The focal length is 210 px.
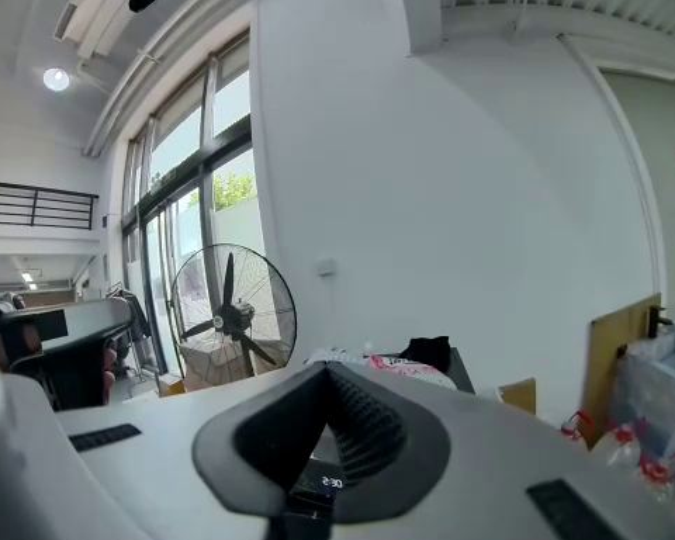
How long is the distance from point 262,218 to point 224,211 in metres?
0.957

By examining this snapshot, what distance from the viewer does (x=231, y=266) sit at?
1072 mm

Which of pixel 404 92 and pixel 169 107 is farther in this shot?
pixel 169 107

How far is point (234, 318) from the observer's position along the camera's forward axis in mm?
1107

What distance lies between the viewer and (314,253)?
1.277 metres

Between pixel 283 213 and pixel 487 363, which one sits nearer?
pixel 487 363

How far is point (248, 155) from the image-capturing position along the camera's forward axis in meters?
1.884

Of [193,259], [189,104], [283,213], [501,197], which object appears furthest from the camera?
[189,104]

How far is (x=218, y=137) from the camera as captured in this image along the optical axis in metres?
1.894

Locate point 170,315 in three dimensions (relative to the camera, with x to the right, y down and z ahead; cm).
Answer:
(-229.5, 65.1, 243.5)

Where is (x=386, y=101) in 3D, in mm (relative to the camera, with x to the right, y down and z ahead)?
(301, -1000, 1055)

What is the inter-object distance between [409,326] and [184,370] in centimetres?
298.4

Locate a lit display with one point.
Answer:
[328,481]

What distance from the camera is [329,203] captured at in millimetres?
1222

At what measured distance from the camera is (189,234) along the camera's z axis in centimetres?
223.8

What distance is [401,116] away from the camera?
103.7 cm

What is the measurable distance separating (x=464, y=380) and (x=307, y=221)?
3.668 feet

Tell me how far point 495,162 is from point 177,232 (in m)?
3.254
